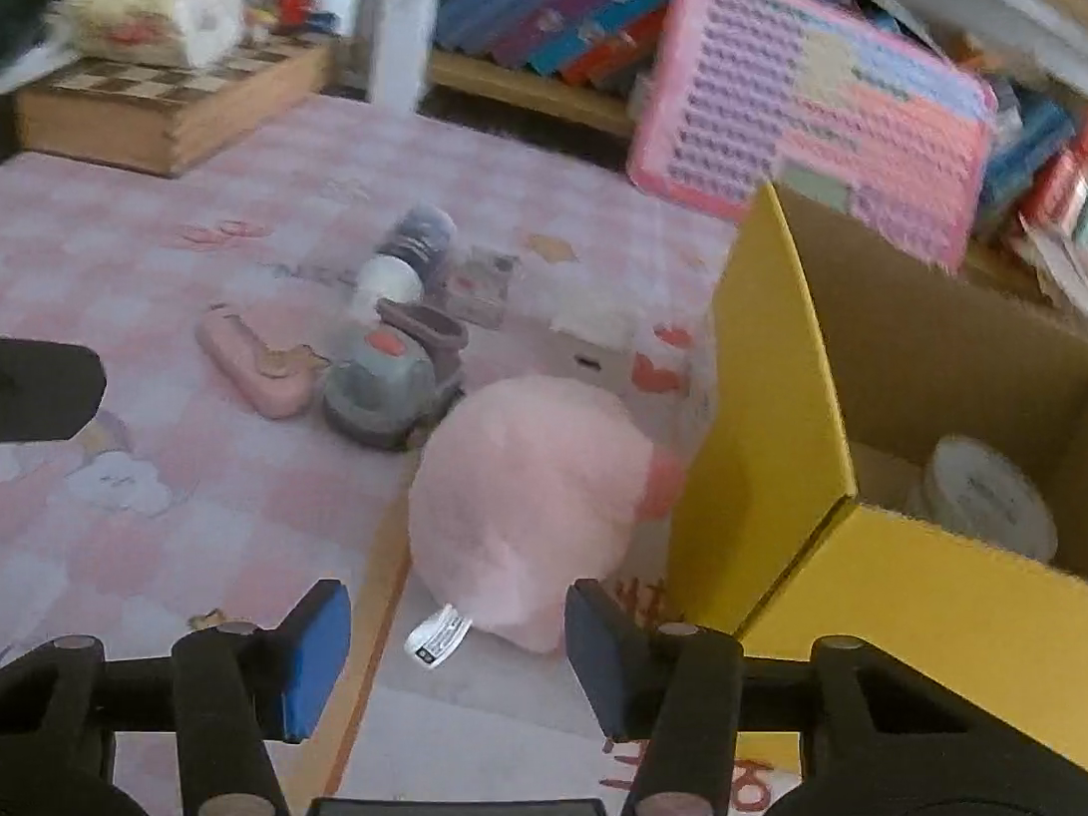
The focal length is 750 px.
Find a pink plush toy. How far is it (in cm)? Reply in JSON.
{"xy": [531, 491], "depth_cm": 20.4}
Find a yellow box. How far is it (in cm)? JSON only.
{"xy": [853, 355], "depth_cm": 33.7}
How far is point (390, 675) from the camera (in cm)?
22.3
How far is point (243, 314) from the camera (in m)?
0.342
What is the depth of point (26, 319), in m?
0.316
